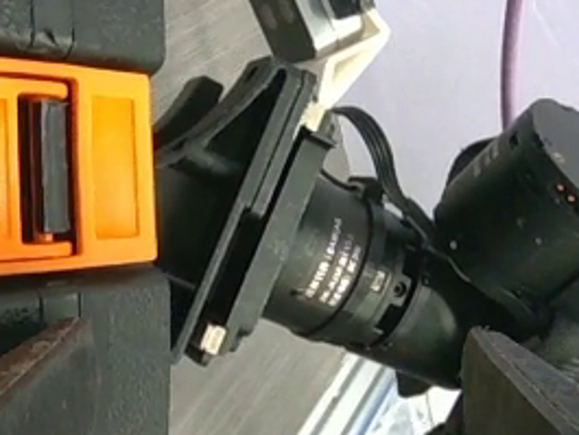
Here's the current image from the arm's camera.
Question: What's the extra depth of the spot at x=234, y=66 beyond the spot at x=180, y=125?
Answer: about 0.152 metres

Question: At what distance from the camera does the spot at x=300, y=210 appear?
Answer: about 0.278 metres

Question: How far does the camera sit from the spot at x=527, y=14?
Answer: about 0.574 metres

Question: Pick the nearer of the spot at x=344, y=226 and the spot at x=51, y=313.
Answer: the spot at x=51, y=313

